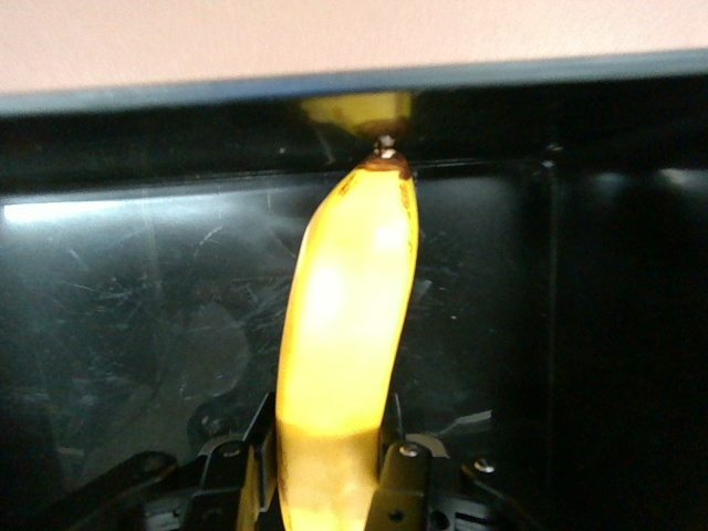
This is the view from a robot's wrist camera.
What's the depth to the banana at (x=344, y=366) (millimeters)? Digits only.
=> 124
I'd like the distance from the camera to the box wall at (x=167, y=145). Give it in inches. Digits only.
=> 4.3
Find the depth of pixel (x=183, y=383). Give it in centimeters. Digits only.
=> 18.5
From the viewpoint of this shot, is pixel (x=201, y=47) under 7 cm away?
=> nope
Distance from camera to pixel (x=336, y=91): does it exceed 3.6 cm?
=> yep
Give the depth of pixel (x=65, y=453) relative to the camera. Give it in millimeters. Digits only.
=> 191
